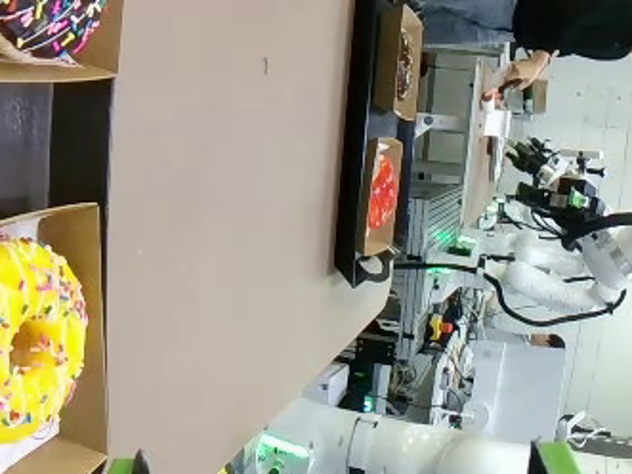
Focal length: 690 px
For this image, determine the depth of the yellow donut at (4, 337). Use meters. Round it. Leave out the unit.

0.26

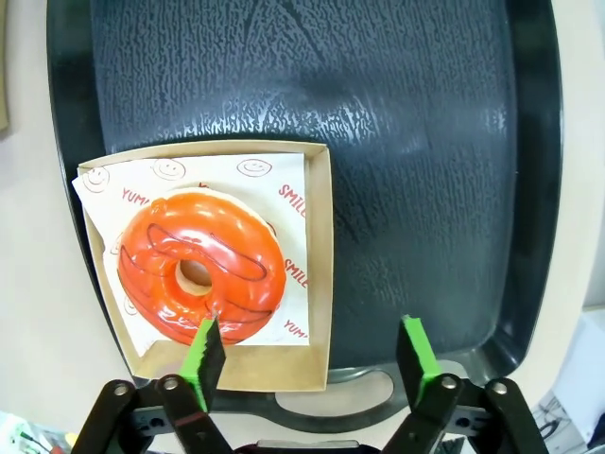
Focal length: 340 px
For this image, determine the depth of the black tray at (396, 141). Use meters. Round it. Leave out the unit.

0.18

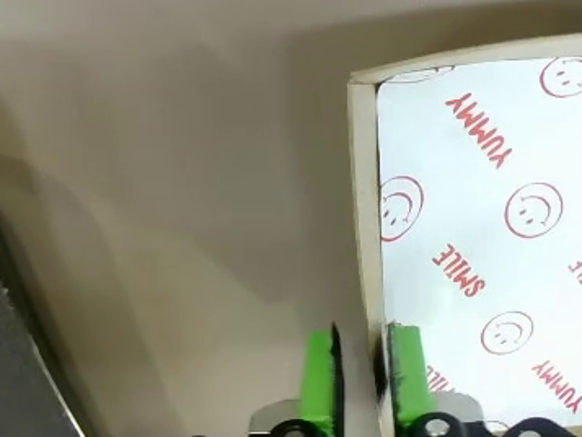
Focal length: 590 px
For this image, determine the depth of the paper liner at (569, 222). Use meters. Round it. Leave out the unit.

0.16

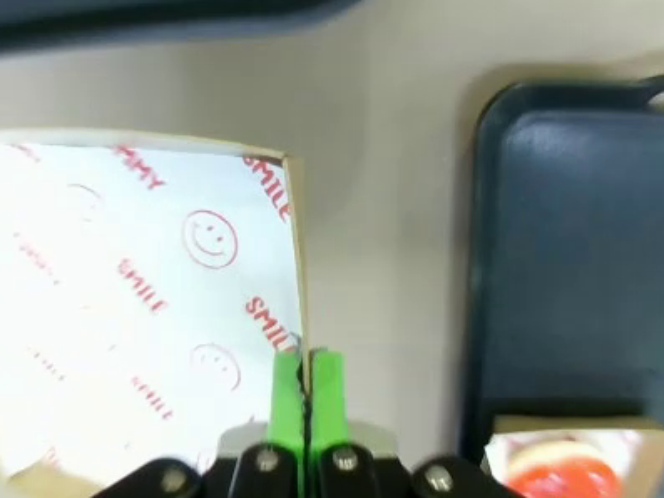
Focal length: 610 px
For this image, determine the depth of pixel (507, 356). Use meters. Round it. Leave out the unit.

0.36

